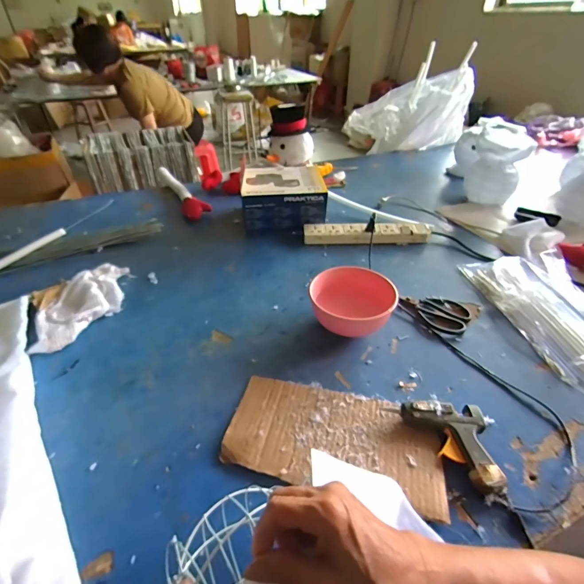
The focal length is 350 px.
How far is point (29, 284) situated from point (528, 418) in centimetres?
96.4

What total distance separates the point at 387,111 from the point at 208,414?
135.7 cm

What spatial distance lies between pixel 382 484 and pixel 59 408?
0.456 meters

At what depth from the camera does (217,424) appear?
494 millimetres

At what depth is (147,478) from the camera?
1.438 ft

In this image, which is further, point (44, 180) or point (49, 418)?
point (44, 180)

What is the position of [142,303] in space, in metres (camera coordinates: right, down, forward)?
(-0.298, 0.023, 0.700)

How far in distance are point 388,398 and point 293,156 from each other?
887 millimetres

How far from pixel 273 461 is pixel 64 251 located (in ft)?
2.267

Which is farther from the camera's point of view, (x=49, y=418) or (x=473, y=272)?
(x=473, y=272)

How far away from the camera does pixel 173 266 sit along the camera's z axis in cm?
79.9

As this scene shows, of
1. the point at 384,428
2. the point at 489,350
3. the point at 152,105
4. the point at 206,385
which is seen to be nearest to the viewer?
the point at 384,428

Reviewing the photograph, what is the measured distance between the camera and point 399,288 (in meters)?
0.752

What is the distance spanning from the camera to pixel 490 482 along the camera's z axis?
0.410m

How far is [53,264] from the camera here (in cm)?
79.6

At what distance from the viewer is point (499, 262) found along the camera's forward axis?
0.763 metres

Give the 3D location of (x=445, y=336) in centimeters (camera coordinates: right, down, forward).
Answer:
(27.2, 7.9, 62.5)

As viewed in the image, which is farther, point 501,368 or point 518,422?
point 501,368

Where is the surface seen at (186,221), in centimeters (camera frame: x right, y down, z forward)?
(-28.5, -19.1, 95.5)

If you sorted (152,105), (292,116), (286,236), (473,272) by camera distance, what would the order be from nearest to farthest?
(473,272)
(286,236)
(292,116)
(152,105)

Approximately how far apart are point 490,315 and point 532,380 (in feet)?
0.494

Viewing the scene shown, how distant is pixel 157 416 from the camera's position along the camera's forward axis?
19.90 inches

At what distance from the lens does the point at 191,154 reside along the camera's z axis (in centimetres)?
163.0
